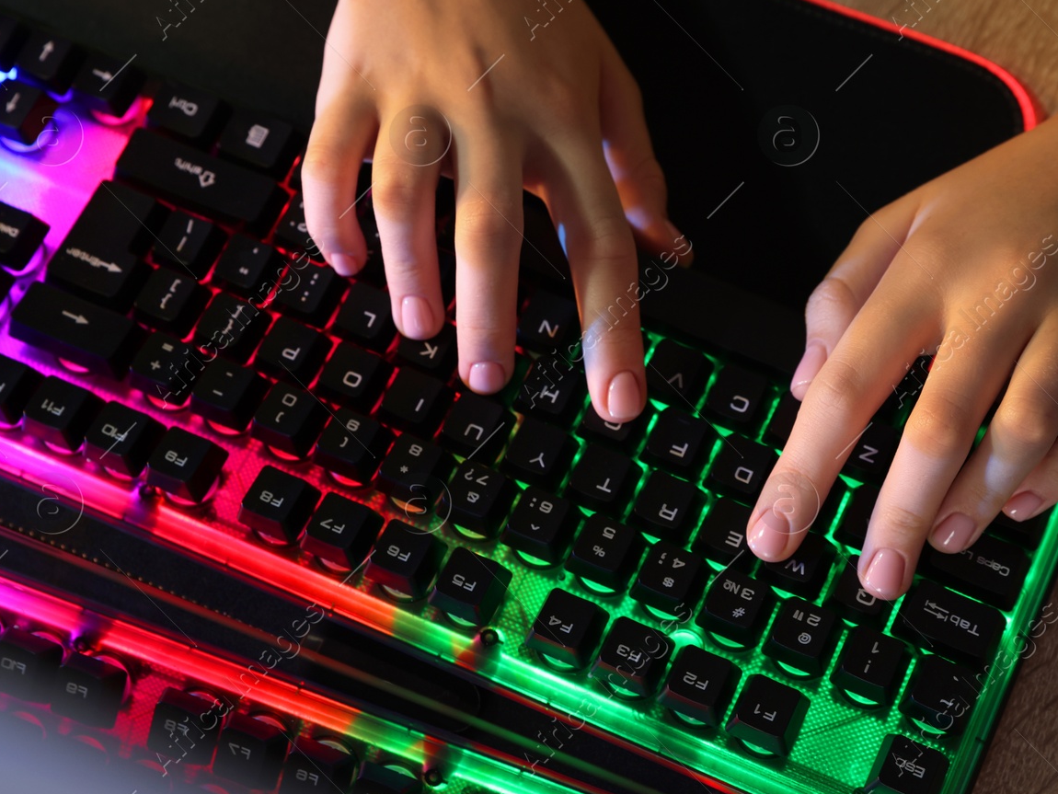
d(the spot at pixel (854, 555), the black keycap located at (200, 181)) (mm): 211
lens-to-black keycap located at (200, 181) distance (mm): 385
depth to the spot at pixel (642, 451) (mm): 366
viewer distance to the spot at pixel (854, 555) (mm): 356
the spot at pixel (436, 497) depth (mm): 361
